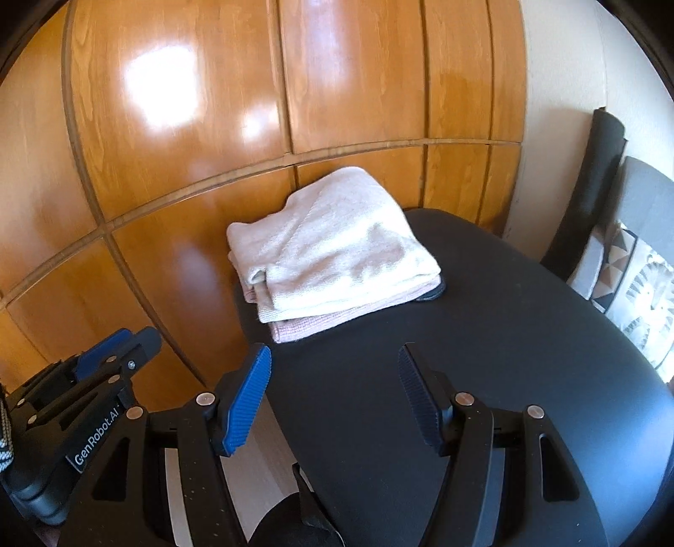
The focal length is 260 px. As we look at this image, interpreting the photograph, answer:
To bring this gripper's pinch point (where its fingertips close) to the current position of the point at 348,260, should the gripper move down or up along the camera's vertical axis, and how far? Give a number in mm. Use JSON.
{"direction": "up", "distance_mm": 63}

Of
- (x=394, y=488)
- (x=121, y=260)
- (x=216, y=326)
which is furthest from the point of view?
(x=216, y=326)

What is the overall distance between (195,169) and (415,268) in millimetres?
386

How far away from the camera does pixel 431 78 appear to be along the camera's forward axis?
469 millimetres

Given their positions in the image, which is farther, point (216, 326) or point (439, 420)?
point (216, 326)

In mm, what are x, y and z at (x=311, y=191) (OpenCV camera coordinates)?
(-36, -156, 429)

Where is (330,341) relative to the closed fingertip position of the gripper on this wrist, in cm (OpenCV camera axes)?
(-0.3, 3.8, 18.3)

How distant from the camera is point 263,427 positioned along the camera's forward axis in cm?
69.9

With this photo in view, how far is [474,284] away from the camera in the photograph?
371 mm

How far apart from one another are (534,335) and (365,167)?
18.55 inches

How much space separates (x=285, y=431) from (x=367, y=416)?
92 millimetres

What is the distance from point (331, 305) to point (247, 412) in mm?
222

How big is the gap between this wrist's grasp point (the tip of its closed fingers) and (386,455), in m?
0.16

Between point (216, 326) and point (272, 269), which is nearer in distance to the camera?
point (272, 269)

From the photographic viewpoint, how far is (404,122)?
1.689 ft

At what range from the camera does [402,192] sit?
635 millimetres

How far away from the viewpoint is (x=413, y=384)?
8.9 centimetres

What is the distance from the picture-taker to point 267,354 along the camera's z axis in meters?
0.11

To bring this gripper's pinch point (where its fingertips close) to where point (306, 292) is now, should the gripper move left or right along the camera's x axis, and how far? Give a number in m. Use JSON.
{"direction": "left", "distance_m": 0.028}

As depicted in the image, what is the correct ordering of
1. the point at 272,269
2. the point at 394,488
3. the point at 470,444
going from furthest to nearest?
the point at 272,269
the point at 394,488
the point at 470,444

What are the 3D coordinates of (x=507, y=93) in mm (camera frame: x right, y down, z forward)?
(680, -726, 623)

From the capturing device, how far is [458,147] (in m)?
0.65

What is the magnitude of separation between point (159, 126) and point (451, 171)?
761mm

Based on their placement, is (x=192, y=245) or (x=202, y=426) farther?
(x=192, y=245)

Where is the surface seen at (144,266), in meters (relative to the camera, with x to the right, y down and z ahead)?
(-0.364, -0.029, 0.408)

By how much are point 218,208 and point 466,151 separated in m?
0.74

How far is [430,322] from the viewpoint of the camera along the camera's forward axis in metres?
0.32
